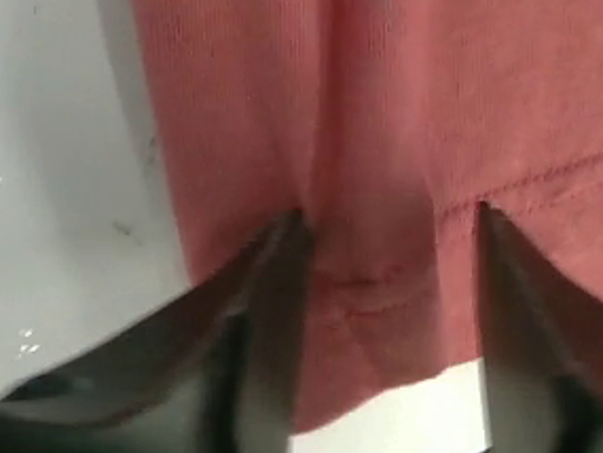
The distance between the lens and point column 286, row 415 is 5 inches.
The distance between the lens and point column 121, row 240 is 6 inches.
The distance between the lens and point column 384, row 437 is 7 inches.
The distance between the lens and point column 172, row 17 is 5 inches.
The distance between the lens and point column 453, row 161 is 6 inches.
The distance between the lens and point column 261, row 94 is 5 inches.
